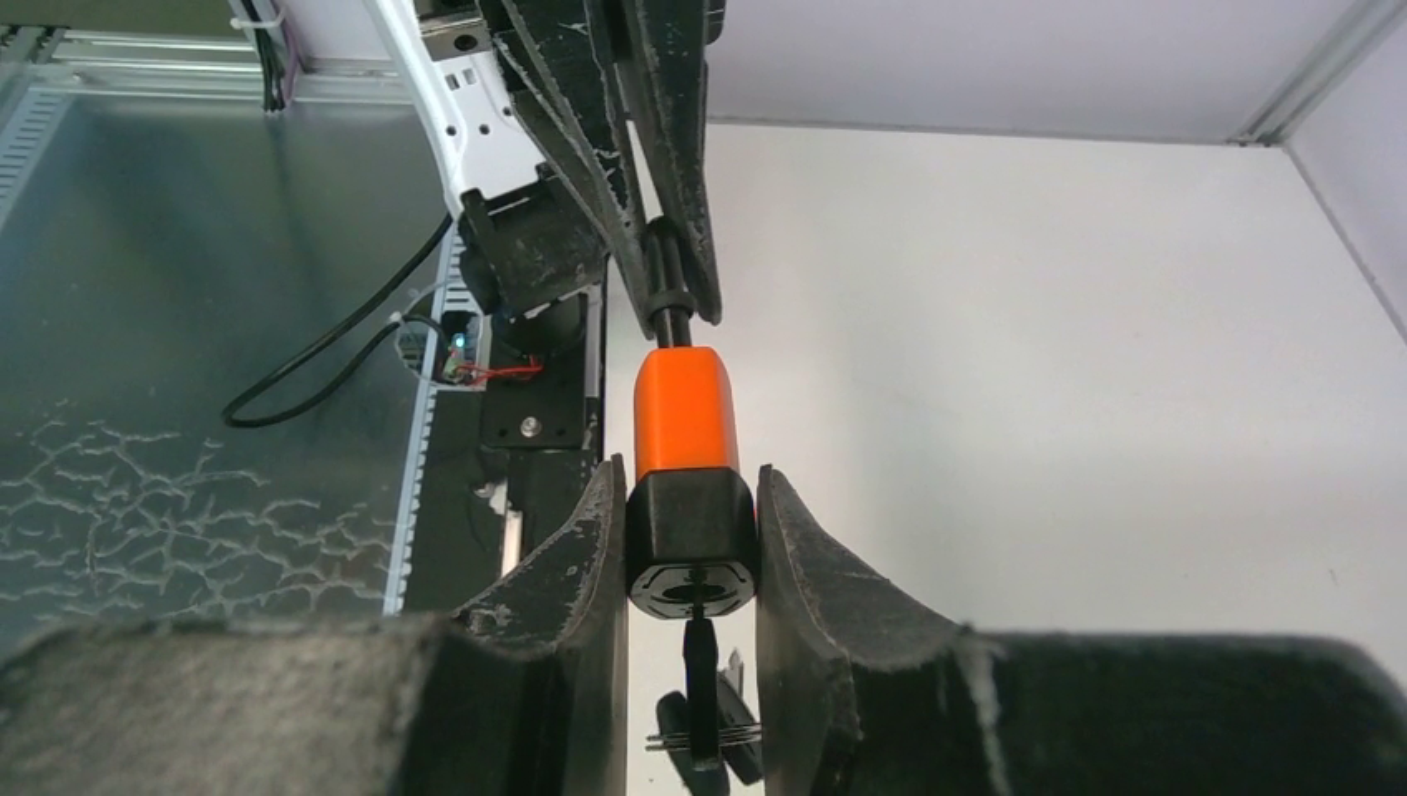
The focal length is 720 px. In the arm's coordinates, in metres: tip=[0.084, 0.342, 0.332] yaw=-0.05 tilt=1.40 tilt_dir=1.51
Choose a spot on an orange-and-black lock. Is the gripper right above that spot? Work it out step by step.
Orange-and-black lock: at (686, 415)
Going straight down, the gripper lands at: (701, 479)
Error right in the picture ≈ -0.004 m
Error up in the picture ≈ 0.001 m
Picture right, in the arm's axes = (cos(yaw), sin(yaw)) = (cos(-0.05), sin(-0.05)) = (0.999, -0.050)
Picture up, in the arm's axes = (-sin(yaw), cos(yaw)) = (0.050, 0.999)
Move = error right * picture right + error up * picture up = -0.004 * (0.999, -0.050) + 0.001 * (0.050, 0.999) = (-0.004, 0.001) m
Goal = tip + move = (0.084, 0.342) + (-0.004, 0.001) = (0.080, 0.343) m
Length of the move = sqrt((-0.004)^2 + 0.001^2) = 0.004 m
Lined up (within 0.02 m)? 0.004 < 0.02, so yes
